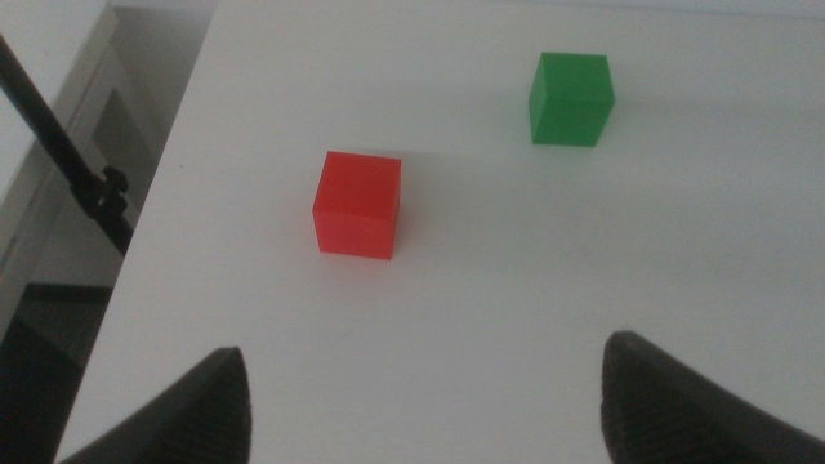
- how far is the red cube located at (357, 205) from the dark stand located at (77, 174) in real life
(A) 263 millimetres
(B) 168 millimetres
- A
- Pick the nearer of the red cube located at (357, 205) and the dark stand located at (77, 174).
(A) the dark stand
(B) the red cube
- B
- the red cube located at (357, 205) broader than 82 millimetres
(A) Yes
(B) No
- B
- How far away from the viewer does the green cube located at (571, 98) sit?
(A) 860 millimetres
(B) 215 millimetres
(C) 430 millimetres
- C
